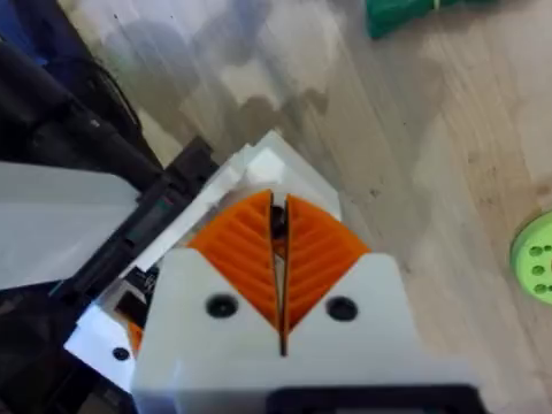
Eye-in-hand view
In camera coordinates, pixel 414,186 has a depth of 0.37 m.
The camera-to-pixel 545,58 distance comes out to 0.31 m.
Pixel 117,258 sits 0.21 m from the camera.
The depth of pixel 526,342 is 0.43 m.
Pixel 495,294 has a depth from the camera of 0.41 m.
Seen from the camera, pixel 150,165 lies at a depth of 0.22 m.
